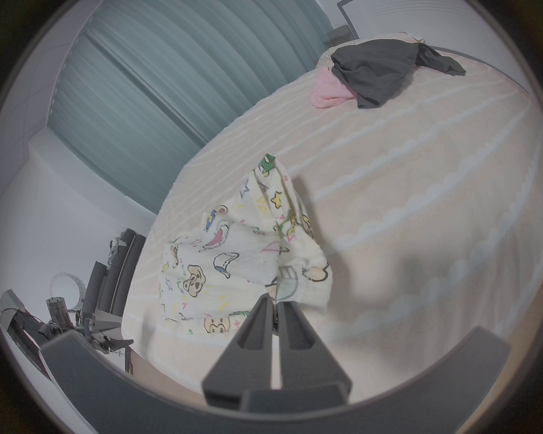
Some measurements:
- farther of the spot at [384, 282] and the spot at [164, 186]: spot at [164, 186]
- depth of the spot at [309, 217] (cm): 17.8
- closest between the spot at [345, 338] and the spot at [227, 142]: spot at [345, 338]
